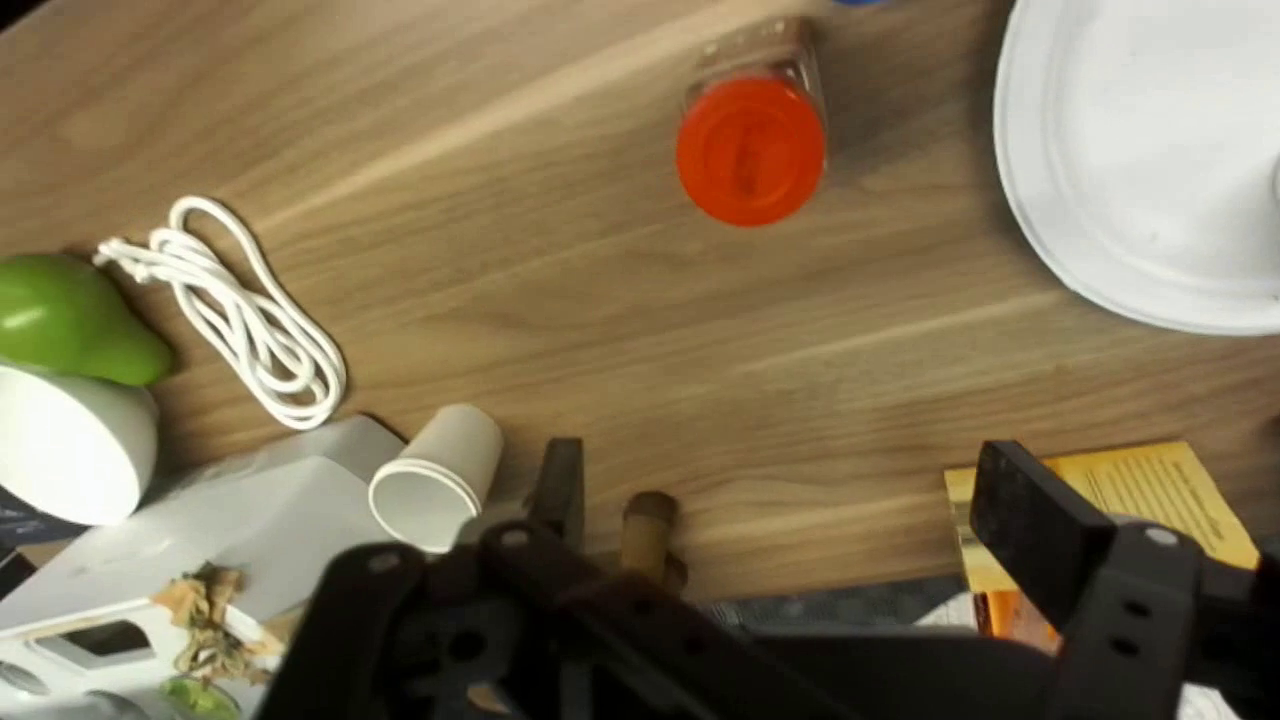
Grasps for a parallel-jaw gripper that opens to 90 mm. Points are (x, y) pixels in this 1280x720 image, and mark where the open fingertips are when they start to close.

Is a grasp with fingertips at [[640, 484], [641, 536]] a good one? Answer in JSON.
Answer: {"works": true}

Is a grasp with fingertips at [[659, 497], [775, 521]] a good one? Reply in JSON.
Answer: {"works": false, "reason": "slips"}

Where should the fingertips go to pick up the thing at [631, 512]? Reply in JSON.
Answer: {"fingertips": [[601, 488], [699, 538]]}

